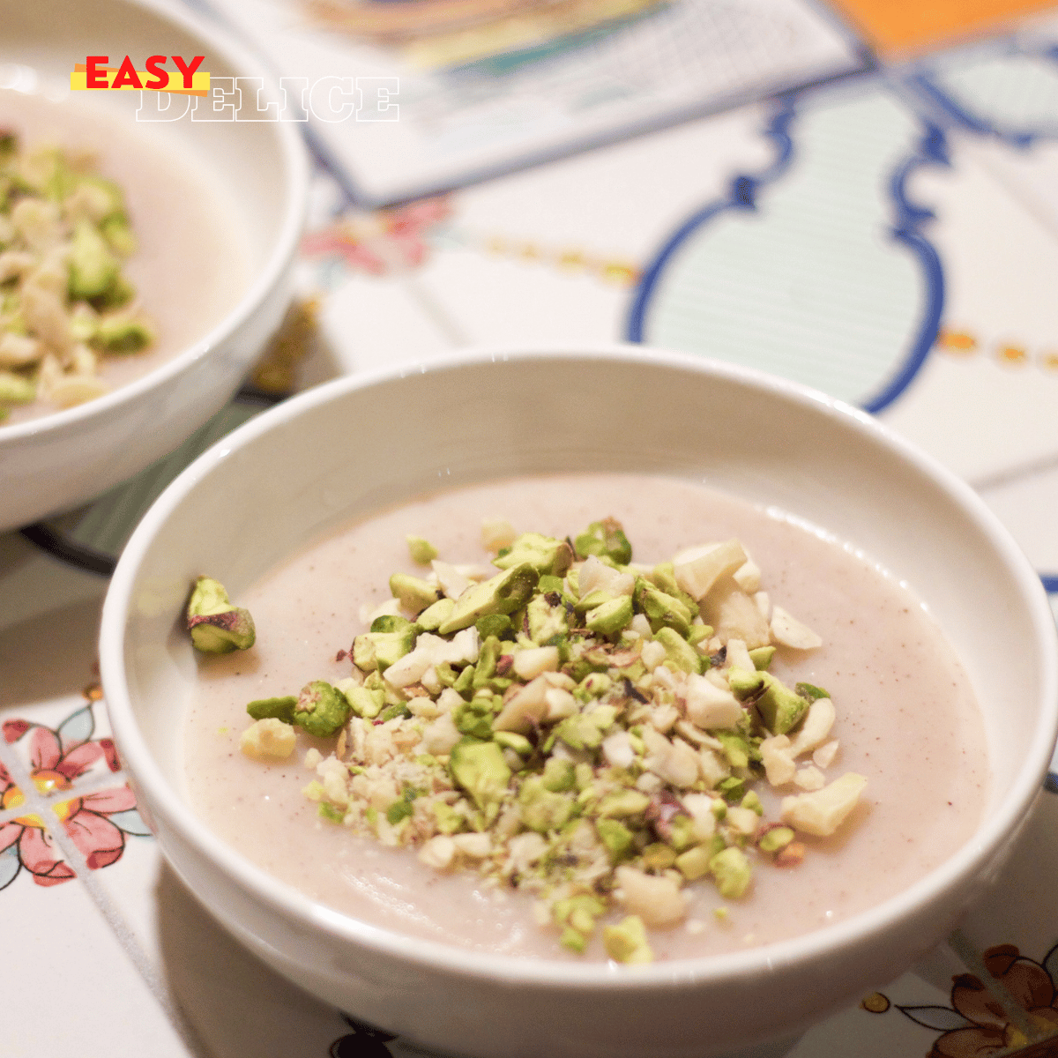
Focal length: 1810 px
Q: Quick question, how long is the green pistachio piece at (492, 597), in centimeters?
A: That's around 1.6 cm.
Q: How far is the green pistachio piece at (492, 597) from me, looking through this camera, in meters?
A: About 0.248 m from the camera.
